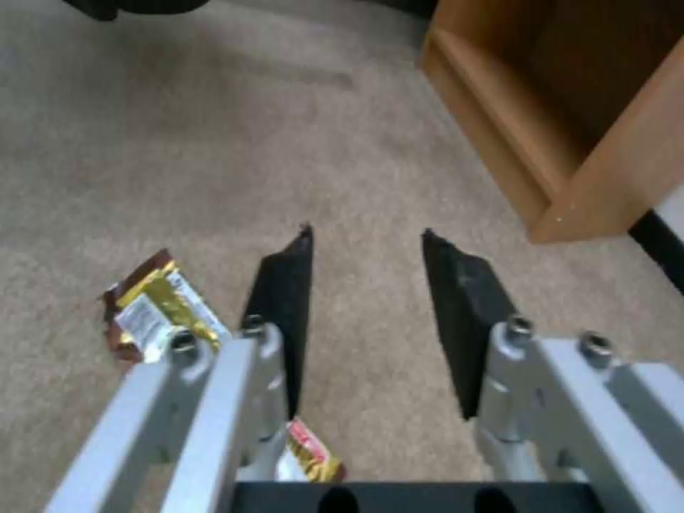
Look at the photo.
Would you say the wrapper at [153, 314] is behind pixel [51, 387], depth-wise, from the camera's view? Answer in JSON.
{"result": true}
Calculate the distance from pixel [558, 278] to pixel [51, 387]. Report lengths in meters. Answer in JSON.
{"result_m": 0.597}
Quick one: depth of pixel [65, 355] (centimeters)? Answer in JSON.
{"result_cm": 24.3}
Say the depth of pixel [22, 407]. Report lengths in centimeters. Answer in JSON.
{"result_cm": 22.1}
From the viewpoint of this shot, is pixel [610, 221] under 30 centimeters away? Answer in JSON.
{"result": false}
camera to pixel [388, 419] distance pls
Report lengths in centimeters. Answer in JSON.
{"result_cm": 30.7}
